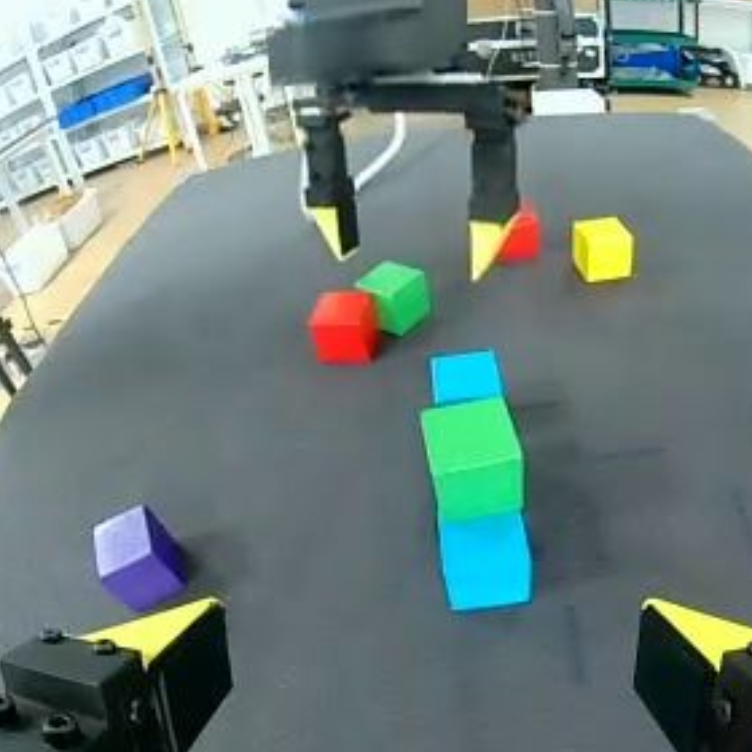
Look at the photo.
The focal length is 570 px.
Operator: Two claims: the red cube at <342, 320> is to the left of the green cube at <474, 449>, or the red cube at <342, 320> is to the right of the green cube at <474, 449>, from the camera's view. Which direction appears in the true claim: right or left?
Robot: Left
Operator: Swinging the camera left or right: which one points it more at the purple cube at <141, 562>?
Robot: Left
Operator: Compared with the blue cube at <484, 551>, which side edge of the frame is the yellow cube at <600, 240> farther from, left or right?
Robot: Left
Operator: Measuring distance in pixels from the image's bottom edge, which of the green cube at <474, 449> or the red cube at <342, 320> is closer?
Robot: The green cube
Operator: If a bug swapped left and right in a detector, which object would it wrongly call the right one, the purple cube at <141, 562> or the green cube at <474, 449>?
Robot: The purple cube
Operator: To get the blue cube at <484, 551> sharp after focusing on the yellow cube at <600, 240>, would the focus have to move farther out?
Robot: No
